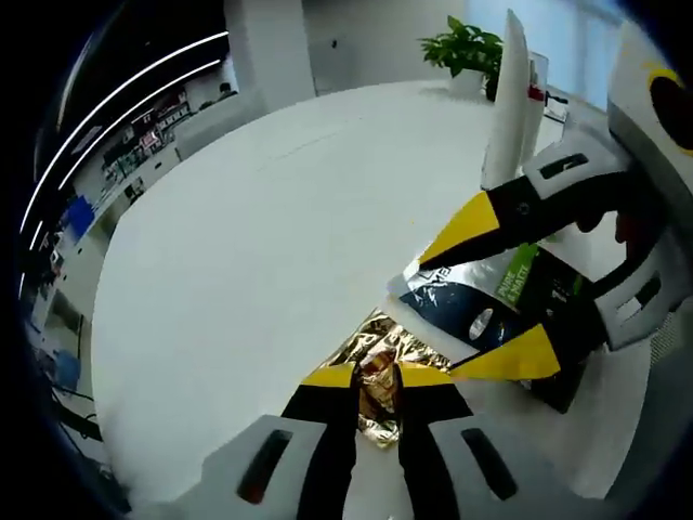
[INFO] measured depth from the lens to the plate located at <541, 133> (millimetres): can't see any plate
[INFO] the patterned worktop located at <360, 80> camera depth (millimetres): can't see any patterned worktop
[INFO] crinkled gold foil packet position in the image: <381, 352>
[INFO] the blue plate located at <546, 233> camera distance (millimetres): not in frame
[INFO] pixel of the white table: <238, 249>
